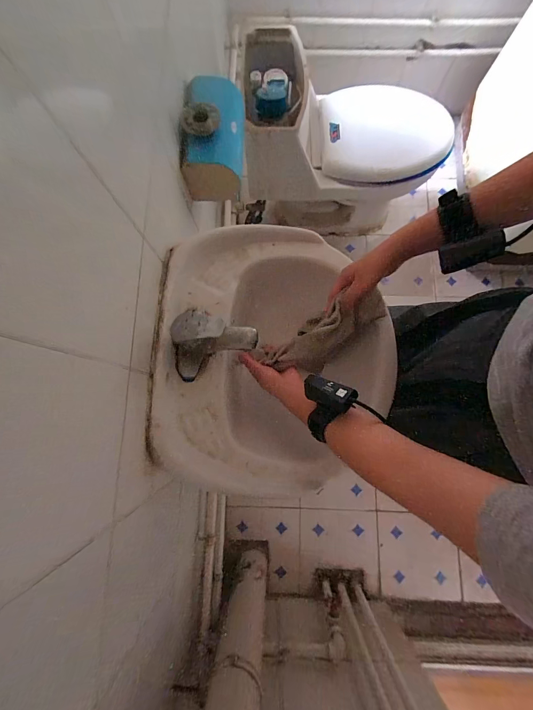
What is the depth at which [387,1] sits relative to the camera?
44.72 inches

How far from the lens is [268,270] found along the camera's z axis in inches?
23.65

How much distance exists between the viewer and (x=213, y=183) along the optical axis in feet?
2.24

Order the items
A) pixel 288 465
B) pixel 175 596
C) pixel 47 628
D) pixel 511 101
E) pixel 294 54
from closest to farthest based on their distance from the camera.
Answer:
pixel 288 465
pixel 47 628
pixel 175 596
pixel 294 54
pixel 511 101

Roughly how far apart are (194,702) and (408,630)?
0.84 m

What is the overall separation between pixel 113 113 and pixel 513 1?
5.223ft

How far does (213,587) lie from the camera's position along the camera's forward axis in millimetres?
921

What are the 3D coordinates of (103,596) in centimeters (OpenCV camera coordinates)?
(-41.9, 62.0, 77.3)

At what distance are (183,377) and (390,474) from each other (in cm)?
34.6

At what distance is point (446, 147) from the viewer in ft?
3.21

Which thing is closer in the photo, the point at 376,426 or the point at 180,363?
the point at 376,426

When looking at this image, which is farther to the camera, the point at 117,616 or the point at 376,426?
the point at 117,616

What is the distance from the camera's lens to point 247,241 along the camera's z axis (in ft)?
1.88

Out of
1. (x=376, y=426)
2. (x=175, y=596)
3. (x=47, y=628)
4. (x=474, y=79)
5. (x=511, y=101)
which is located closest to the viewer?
(x=376, y=426)

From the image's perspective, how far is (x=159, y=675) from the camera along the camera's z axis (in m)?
0.66

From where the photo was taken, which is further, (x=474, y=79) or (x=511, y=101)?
(x=474, y=79)

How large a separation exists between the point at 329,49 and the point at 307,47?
0.10 m

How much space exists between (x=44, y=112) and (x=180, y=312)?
1440 mm

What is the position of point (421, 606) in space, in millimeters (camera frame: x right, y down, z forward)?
(580, 942, 1124)

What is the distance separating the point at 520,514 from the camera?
18.7 cm

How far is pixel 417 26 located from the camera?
1.21m

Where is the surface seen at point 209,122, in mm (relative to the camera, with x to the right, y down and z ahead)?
(-117, -479, 619)

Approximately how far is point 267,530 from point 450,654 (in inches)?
29.04
